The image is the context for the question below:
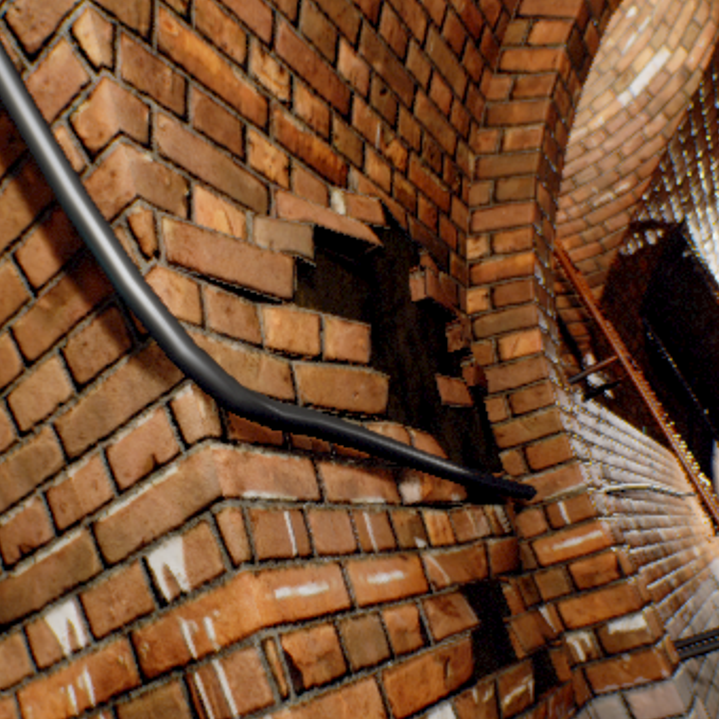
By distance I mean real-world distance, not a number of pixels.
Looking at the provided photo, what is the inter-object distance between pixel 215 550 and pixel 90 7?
0.82 m

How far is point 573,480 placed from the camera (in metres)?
2.03

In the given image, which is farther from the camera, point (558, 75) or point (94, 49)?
point (558, 75)

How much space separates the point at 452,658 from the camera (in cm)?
123

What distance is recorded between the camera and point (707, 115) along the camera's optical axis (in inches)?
171

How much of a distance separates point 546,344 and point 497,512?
65 centimetres

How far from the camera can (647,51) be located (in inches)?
168

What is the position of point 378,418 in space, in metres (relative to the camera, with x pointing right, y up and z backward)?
(0.04, -0.13, -1.45)

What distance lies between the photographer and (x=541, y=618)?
69.6 inches

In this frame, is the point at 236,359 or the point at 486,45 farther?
the point at 486,45

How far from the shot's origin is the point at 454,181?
7.46ft

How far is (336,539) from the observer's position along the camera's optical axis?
114cm

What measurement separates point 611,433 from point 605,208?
4.49ft

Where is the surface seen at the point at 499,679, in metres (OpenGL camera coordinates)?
(0.28, -0.65, -1.35)

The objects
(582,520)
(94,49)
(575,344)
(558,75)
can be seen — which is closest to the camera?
(94,49)

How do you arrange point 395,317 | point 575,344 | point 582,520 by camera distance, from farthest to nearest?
point 575,344 > point 582,520 > point 395,317

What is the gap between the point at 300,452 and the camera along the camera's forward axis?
3.81 feet

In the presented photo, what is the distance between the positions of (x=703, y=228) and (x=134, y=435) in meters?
5.57

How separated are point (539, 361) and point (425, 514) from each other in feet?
2.72

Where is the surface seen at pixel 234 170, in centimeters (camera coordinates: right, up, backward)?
(-23, 34, -127)

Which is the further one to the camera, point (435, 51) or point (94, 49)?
point (435, 51)

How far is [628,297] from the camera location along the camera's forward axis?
4798 mm

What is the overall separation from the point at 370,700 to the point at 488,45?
2.09 m
